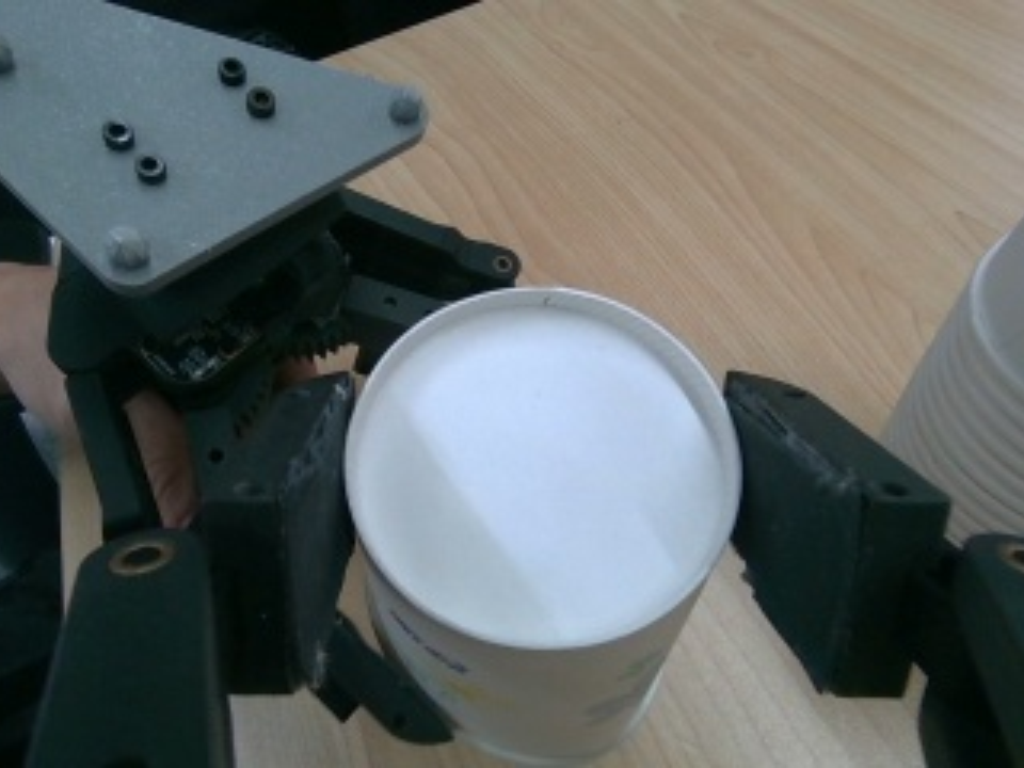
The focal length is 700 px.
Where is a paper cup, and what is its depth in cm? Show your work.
Location: (545, 459)
Edge pixels: (353, 430), (696, 595)
Size in the image = sqrt((696 - 353)^2 + (595 - 430)^2) = 381 px
Actual size ≈ 4.5 cm
Distance = focal length * actual size / size in the image = 700 * 4.5 / 381 = 8.3 cm
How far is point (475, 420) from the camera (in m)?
0.089
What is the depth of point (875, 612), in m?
0.071
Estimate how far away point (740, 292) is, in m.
0.287
